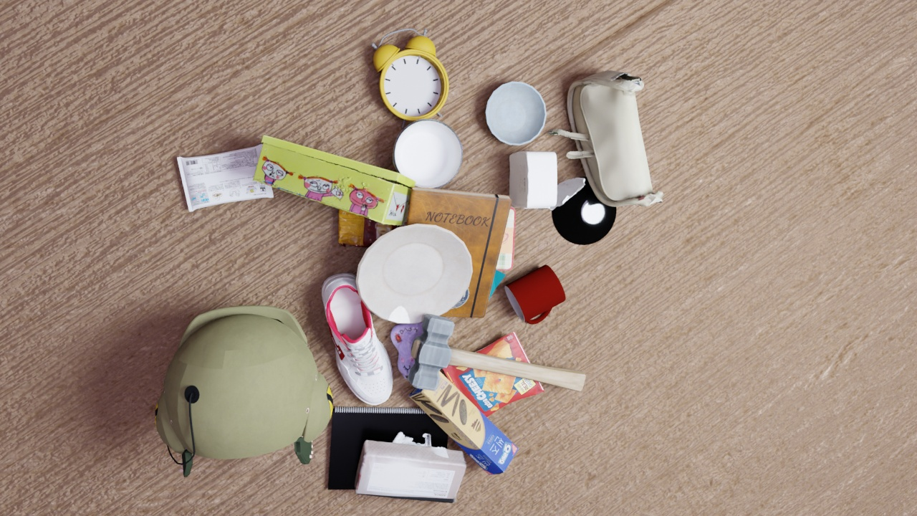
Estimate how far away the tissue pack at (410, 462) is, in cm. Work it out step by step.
Endpoints: (359, 461), (465, 470)
True span ≈ 18.6 cm
Apparent span = √((465 - 359)² + (470 - 461)²) = 106 px
Focal length ≈ 660 px
Distance = focal length × true span / apparent span = 660 × 18.6 / 106 = 115.8 cm
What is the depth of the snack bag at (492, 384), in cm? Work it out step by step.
Endpoints: (444, 374), (517, 336)
True span ≈ 14.7 cm
Apparent span = √((517 - 444)² + (374 - 336)²) = 82 px
Distance = focal length × true span / apparent span = 660 × 14.7 / 82 = 118.3 cm
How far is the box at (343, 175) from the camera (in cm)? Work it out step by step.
Endpoints: (258, 160), (408, 204)
True span ≈ 24.2 cm
Apparent span = √((408 - 258)² + (204 - 160)²) = 156 px
Distance = focal length × true span / apparent span = 660 × 24.2 / 156 = 102.4 cm
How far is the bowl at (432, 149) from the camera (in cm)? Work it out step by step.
Endpoints: (392, 153), (462, 153)
True span ≈ 11.6 cm
Apparent span = 462 - 392 = 70 px
Distance = focal length × true span / apparent span = 660 × 11.6 / 70 = 109.4 cm
